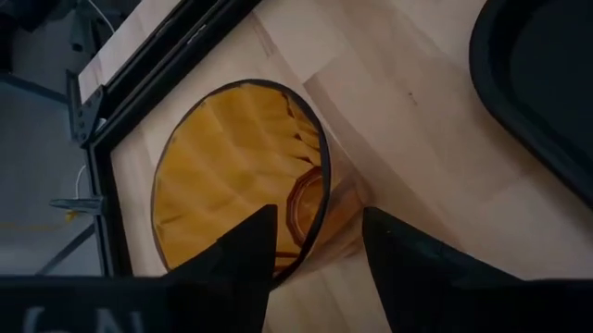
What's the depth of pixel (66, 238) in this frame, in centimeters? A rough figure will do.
202
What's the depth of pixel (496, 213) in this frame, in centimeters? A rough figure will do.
17
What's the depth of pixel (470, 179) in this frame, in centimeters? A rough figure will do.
18
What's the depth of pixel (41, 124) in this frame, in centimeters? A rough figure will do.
264
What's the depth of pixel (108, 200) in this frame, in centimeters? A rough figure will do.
33
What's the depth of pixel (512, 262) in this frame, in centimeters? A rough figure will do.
16
